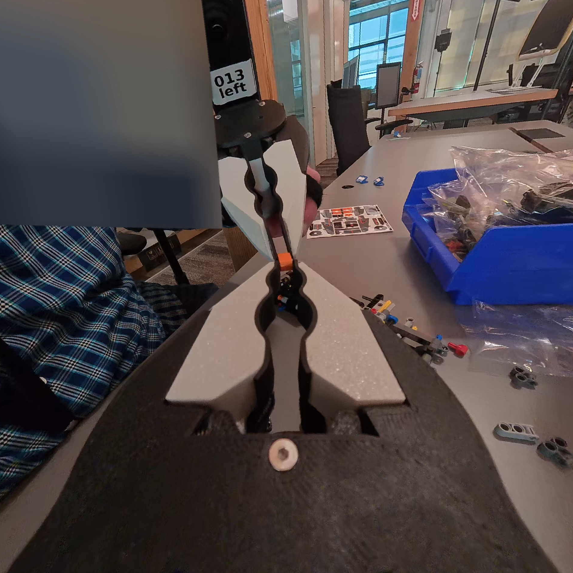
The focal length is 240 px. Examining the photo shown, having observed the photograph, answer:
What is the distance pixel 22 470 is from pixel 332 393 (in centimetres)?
26.9

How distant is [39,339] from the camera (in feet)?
0.663

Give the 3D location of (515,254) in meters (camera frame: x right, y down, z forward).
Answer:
(0.213, -0.030, 0.226)

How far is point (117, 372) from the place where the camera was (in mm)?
256

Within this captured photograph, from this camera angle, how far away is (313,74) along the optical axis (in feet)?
12.584

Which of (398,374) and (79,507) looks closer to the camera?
(79,507)

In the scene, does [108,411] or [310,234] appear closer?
[108,411]

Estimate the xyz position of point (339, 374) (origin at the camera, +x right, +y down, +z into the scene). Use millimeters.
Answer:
(15, 25, 70)

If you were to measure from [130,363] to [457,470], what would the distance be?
30.3 centimetres

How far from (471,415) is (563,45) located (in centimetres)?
220.0

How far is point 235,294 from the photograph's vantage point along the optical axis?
10.3 cm

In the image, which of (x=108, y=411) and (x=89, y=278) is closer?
(x=108, y=411)

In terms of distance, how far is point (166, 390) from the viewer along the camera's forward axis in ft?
0.215

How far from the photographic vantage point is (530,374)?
0.200 meters

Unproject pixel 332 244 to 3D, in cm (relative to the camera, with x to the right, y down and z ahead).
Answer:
(8.3, -7.6, 43.9)

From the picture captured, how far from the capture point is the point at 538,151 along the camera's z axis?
76.5cm

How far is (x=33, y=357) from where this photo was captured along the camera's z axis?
200mm

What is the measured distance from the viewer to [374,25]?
4.987m

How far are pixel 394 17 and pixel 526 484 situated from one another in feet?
24.650

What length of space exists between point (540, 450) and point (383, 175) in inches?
30.13

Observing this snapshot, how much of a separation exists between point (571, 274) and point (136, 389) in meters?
0.360

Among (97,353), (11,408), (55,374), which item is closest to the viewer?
(11,408)

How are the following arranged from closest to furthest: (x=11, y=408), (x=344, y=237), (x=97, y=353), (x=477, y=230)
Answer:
(x=11, y=408)
(x=97, y=353)
(x=477, y=230)
(x=344, y=237)
